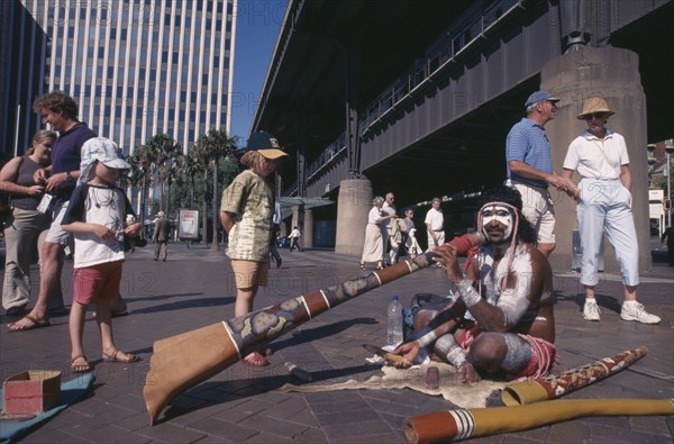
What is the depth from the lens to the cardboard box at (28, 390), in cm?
231.1
